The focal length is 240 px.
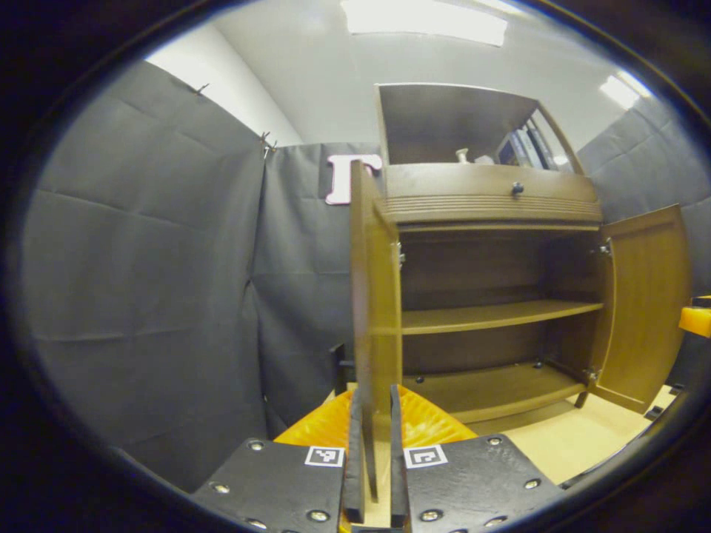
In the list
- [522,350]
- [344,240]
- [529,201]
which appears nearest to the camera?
[529,201]

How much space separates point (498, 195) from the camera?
17.43 inches

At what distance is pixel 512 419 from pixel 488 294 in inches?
17.67

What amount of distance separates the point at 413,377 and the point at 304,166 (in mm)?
1265

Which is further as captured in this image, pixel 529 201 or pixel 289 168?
pixel 289 168

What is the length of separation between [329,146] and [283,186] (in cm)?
40.3

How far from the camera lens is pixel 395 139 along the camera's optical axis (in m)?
0.800

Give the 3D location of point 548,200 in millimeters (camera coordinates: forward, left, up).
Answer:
(413, -464, 188)

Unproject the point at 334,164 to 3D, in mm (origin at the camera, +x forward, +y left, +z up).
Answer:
(1228, 128, 654)

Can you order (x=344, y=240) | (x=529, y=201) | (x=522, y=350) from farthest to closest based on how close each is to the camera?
(x=344, y=240), (x=522, y=350), (x=529, y=201)

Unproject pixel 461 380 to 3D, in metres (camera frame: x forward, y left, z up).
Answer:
(0.627, -0.337, -0.421)

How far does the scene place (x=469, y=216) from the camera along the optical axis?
450mm

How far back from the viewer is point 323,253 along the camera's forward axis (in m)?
1.105

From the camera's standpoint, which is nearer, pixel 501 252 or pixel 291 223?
pixel 501 252

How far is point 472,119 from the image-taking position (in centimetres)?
64.5

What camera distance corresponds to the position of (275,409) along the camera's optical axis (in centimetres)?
98.2

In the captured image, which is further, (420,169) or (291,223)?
(291,223)

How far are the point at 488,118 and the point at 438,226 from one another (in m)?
0.640

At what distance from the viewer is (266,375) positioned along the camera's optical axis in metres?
1.015

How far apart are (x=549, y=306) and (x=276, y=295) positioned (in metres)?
1.071

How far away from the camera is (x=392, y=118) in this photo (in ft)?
2.287

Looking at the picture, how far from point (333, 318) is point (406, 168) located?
0.800 meters

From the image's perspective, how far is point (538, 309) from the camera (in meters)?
0.454
